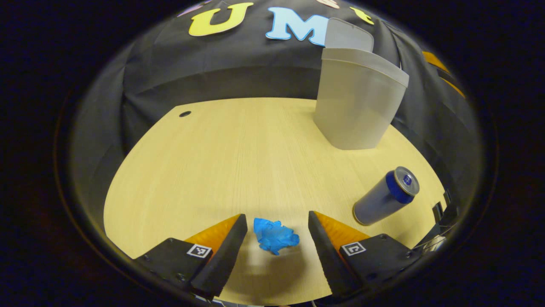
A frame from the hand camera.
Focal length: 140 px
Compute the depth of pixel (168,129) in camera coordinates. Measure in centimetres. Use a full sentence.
The z-distance from the camera to pixel (168,129) is 40.3 cm.
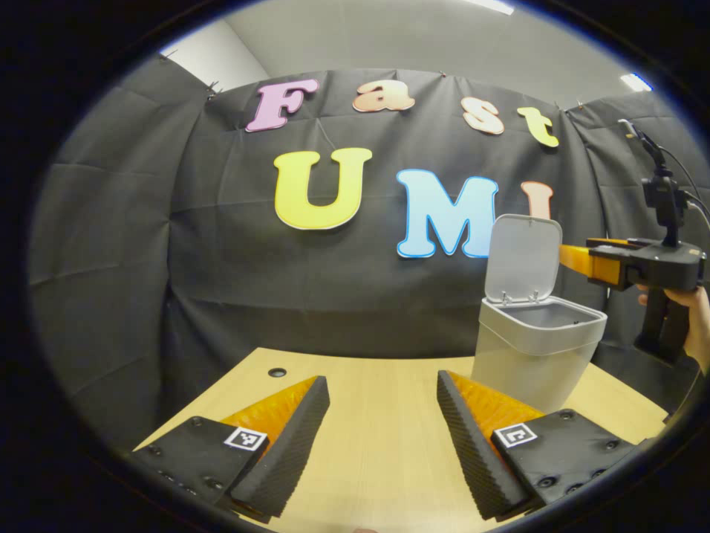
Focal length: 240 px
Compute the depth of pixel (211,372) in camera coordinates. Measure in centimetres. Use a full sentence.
The z-distance from the camera to pixel (211,372) is 86.4 cm.
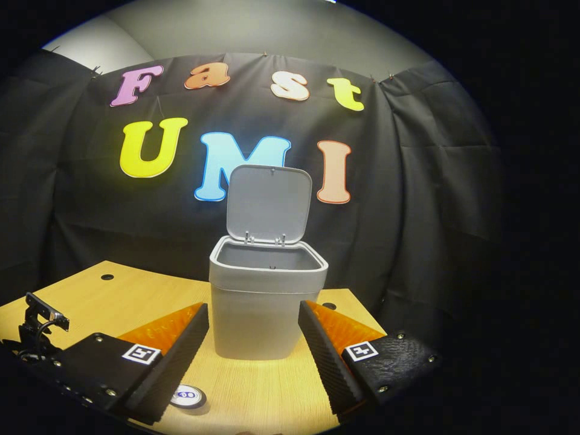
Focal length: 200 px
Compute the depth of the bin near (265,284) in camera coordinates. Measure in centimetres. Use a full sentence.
The z-distance from the camera to the bin near (265,284) is 26.7 cm.
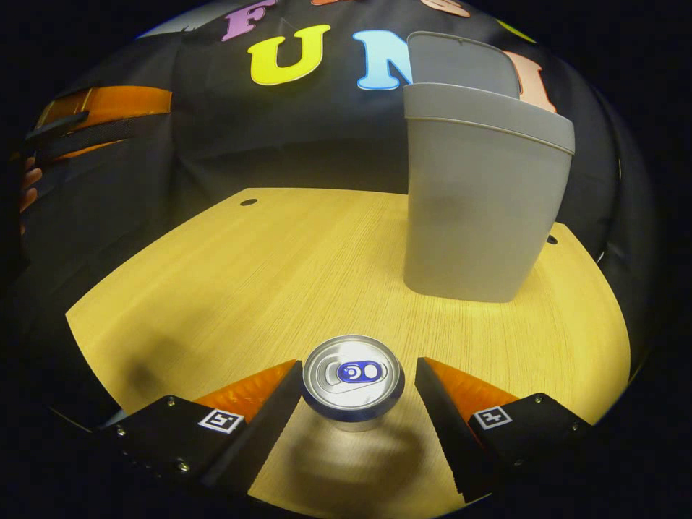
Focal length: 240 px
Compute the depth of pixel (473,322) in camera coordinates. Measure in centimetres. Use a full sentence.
The z-distance from the camera to pixel (473,322) is 25.2 cm.
